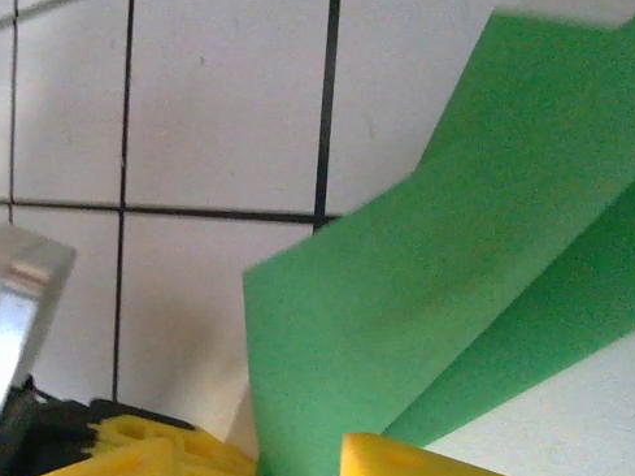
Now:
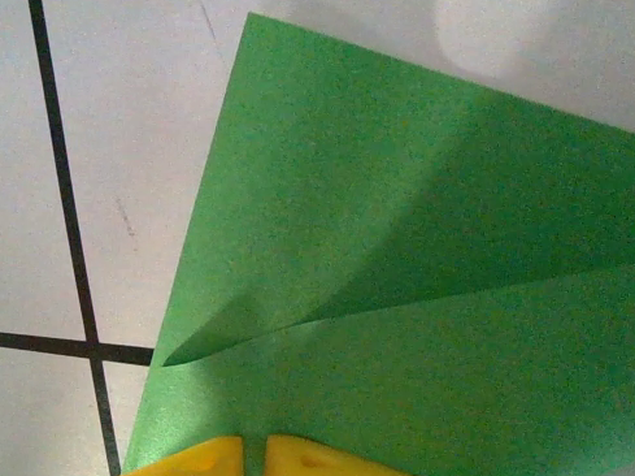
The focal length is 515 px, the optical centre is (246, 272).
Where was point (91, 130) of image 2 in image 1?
[358, 69]
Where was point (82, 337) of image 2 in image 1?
[310, 209]
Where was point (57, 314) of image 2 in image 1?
[293, 194]
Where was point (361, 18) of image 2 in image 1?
[572, 7]
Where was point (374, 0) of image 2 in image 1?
out of view
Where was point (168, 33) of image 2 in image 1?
[433, 11]
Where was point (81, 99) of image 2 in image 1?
[355, 49]
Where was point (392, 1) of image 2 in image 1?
out of view
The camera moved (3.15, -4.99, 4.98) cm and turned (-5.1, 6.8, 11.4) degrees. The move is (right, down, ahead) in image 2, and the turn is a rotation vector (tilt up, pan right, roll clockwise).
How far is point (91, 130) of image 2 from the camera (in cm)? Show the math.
Match in image 1: (358, 69)
Lens distortion: small
Without the rotation = (358, 69) rotated by (5.1, -6.8, -11.4) degrees = (251, 5)
Shift in x = 251 - 91 = 160 px
Pixels from centre = 251 - 246 = 5 px
Depth = (focal length * move right - pixels from centre * move ahead) / shift = (515 * 3.15 - 5 * 4.98) / 160 = (1622.25 - 24.9) / 160 = 1597.35 / 160 = 10.0 cm
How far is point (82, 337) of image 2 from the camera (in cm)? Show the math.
Match in image 1: (310, 209)
Lens distortion: small
Without the rotation = (310, 209) rotated by (5.1, -6.8, -11.4) degrees = (231, 157)
Shift in y = 157 - 337 = -180 px
Pixels from centre = 157 - 272 = -115 px
Depth = (focal length * move down - pixels from centre * move ahead) / shift = (515 * (-4.99) - (-115) * 4.98) / (-180) = (-2569.85 - (-572.7)) / (-180) = -1997.15 / (-180) = 11.1 cm
